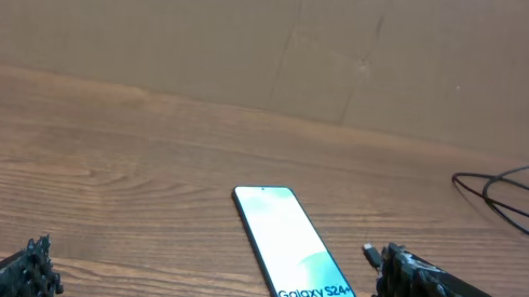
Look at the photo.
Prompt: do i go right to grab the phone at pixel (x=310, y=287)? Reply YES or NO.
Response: YES.

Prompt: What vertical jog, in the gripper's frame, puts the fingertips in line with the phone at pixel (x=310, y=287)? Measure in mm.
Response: The up/down move of the end effector in its own frame that lines it up with the phone at pixel (x=310, y=287) is 175 millimeters down.

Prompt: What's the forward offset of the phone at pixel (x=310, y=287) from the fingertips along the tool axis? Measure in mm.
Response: Along where the gripper points, the separation between its tips and the phone at pixel (x=310, y=287) is 146 millimeters.

